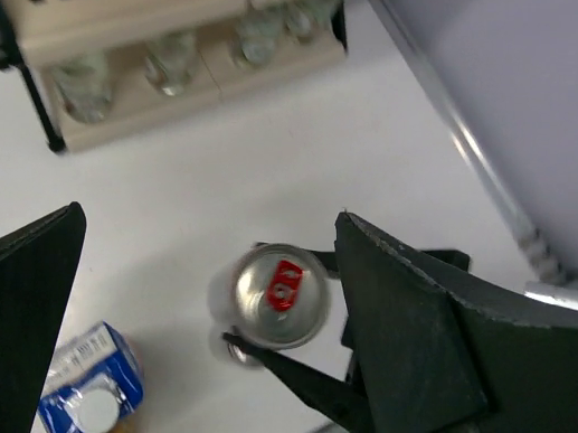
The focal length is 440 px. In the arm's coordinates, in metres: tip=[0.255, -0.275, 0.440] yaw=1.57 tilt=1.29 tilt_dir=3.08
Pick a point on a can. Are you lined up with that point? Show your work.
Can: at (278, 293)
Going straight down, the gripper lands at: (149, 314)
Offset right in the picture ~ 0.047 m
Offset up in the picture ~ -0.015 m (measured in the arm's xy plane; from this camera angle, the point appears above the landing spot)
Picture right, in the arm's axes = (cos(yaw), sin(yaw)) = (cos(1.57), sin(1.57)) = (0.001, 1.000)
Picture up, in the arm's axes = (-sin(yaw), cos(yaw)) = (-1.000, 0.001)
Move = offset right * picture right + offset up * picture up = 0.047 * (0.001, 1.000) + (-0.015) * (-1.000, 0.001) = (0.015, 0.047) m
New position = tip + move = (0.255, -0.275) + (0.015, 0.047) = (0.270, -0.228) m
Length of the move = sqrt(0.015**2 + 0.047**2) = 0.049 m
Lined up (within 0.02 m)? 0.049 >= 0.02, so no
